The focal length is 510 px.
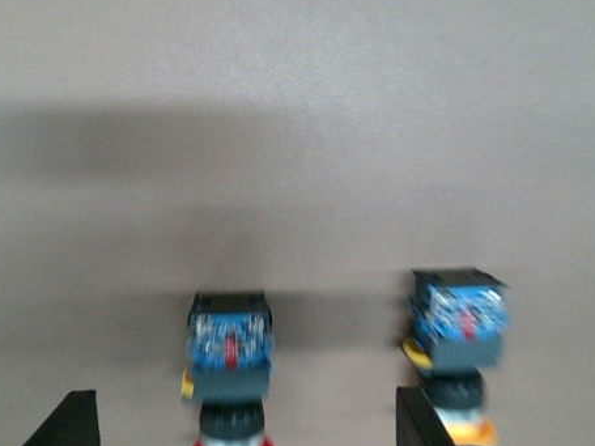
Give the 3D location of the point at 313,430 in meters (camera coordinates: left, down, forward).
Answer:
(-0.008, 0.102, 0.250)

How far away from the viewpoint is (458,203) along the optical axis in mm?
233

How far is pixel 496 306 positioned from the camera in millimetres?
217

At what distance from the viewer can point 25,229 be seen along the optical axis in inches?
8.36

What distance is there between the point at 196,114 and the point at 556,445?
24.7 cm

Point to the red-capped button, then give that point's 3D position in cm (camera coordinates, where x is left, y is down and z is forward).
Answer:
[230,389], at (2.8, 6.9, 21.0)

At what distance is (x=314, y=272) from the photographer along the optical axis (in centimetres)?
23.3

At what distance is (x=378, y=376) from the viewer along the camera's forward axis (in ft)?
0.813

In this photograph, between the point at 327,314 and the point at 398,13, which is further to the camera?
the point at 327,314

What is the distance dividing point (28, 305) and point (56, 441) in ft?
0.386

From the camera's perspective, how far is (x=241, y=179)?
0.219 metres

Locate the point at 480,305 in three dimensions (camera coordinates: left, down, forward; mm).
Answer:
(-77, 35, 216)

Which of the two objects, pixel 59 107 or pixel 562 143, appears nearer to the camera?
pixel 59 107

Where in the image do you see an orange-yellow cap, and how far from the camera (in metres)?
(471, 433), 0.227 metres

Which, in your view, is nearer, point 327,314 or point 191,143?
point 191,143

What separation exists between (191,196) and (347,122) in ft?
0.245

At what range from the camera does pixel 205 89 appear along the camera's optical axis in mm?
209

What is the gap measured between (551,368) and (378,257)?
0.110 meters

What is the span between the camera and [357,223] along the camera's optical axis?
23.0cm
